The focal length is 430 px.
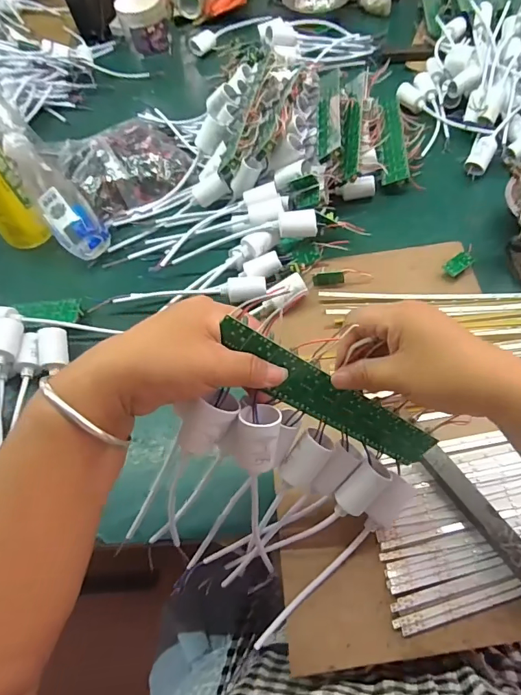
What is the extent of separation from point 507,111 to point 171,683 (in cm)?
86.2

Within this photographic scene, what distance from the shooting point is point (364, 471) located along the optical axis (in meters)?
0.331

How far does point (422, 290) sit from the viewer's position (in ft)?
1.659

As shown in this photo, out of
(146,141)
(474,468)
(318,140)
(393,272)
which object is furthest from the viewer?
(146,141)

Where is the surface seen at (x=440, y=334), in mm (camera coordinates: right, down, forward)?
(111, -6, 251)

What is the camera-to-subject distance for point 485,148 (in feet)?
1.934

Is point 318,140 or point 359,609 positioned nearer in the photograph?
point 359,609

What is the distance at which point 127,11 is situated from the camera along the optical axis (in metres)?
0.907

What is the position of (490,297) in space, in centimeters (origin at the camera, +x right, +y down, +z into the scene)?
(27.3, -5.6, 48.1)

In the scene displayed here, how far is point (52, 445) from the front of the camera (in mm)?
253

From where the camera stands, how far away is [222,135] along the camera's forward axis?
2.127 ft

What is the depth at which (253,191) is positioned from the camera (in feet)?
1.894

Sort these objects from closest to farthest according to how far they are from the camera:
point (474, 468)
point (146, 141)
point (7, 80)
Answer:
point (474, 468) < point (146, 141) < point (7, 80)

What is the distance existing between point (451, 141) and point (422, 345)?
53.7 cm

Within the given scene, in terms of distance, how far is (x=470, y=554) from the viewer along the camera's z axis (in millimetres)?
329

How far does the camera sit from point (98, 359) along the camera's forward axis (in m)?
0.252

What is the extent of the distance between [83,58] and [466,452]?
952mm

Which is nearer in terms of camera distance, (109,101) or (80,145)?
(80,145)

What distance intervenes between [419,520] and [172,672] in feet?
1.086

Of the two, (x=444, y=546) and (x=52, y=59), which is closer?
(x=444, y=546)

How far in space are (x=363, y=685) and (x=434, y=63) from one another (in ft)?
2.802

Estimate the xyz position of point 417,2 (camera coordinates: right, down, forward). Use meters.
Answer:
(0.316, -0.660, 0.878)

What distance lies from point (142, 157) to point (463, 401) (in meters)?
0.581
